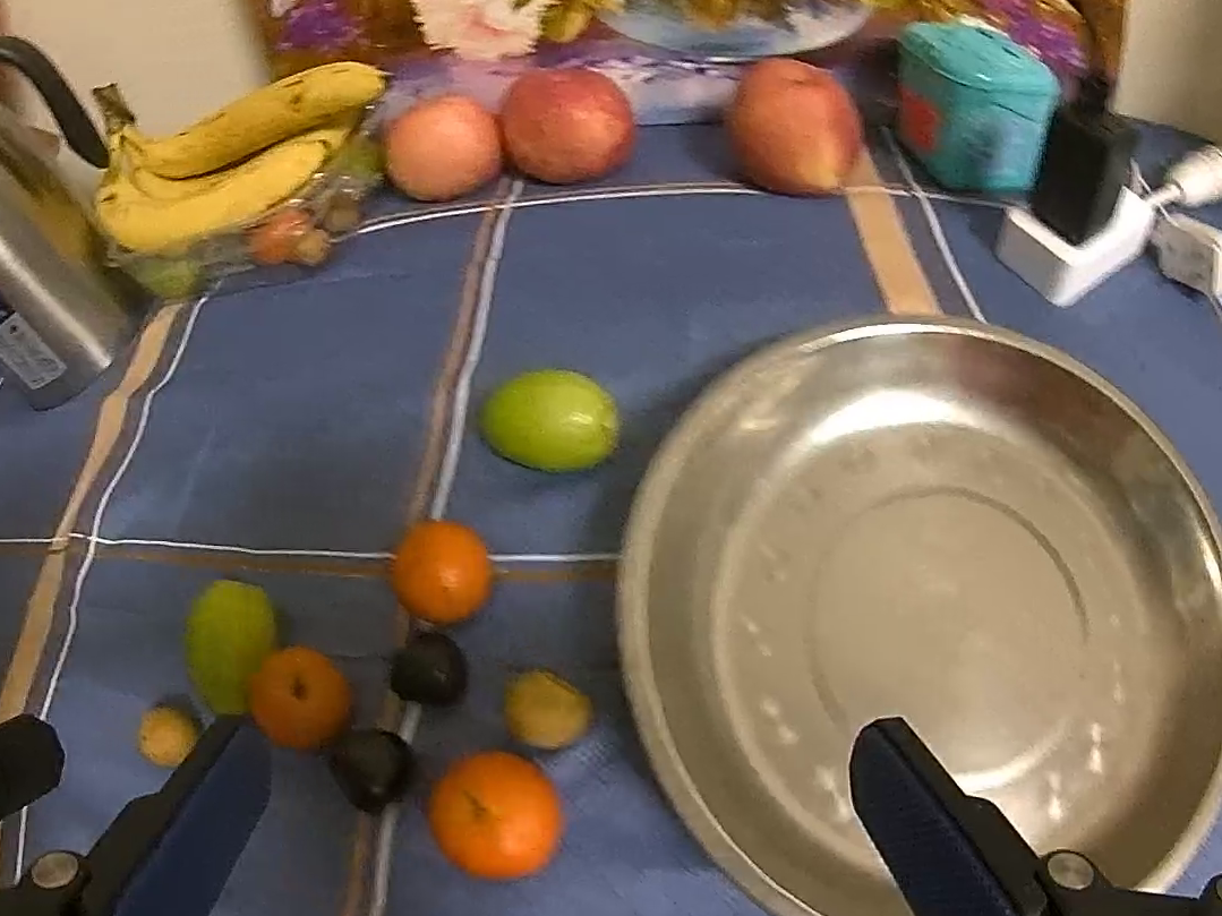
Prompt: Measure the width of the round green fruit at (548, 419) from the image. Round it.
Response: Roughly 5 cm.

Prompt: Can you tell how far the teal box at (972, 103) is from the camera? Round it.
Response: About 27 cm from the camera.

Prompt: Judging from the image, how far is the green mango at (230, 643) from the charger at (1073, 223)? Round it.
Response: Best guess: 41 cm.

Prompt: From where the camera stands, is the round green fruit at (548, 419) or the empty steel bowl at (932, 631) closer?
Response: The empty steel bowl, it seems.

